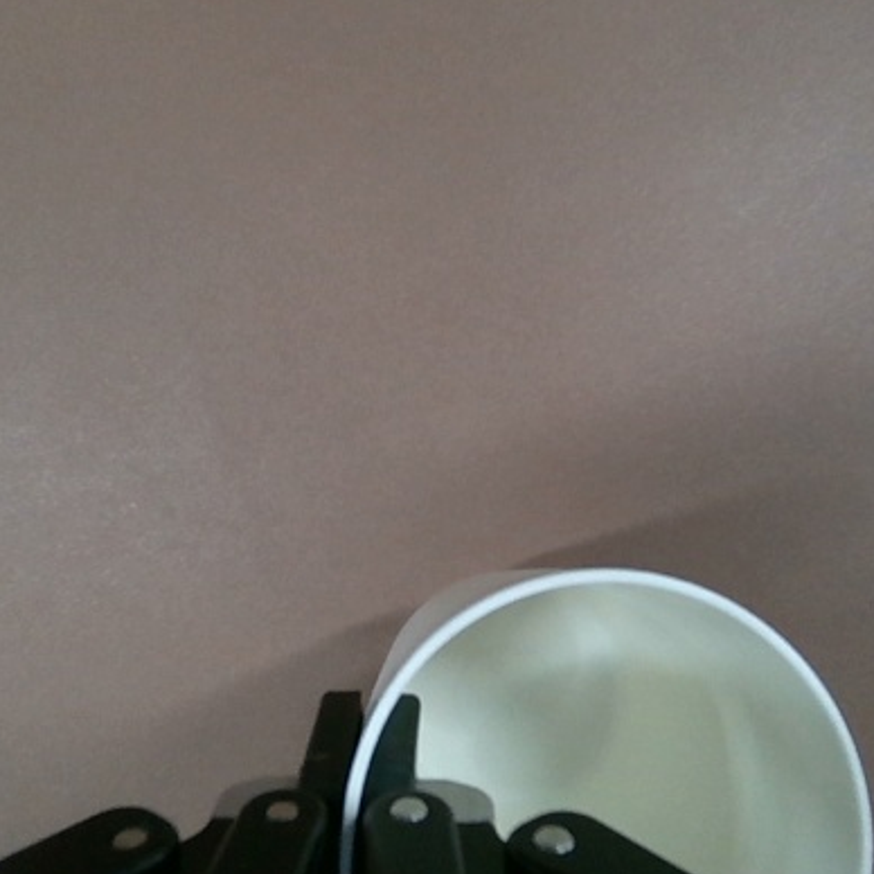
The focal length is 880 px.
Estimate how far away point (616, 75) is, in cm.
23.9
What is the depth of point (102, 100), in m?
0.237
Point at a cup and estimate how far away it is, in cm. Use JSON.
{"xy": [622, 697], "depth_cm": 20.0}
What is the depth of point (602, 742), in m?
0.203
